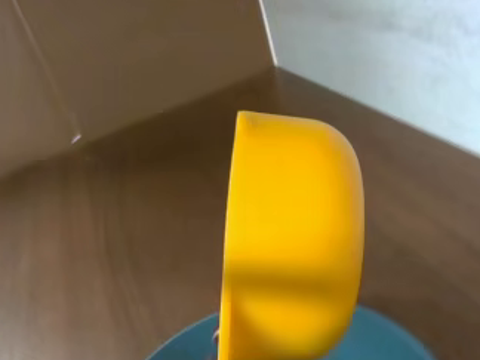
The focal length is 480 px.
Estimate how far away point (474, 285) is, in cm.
37.9
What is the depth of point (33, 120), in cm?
86.7
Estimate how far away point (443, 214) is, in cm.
45.8
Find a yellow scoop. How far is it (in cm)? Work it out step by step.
Location: (295, 230)
Edge pixels: (224, 259), (360, 268)
Size in the image = √((360 − 224)² + (268 − 259)²) = 136 px
Real size ≈ 2.9 cm
Depth = focal length × real size / size in the image = 480 × 2.9 / 136 = 10.2 cm
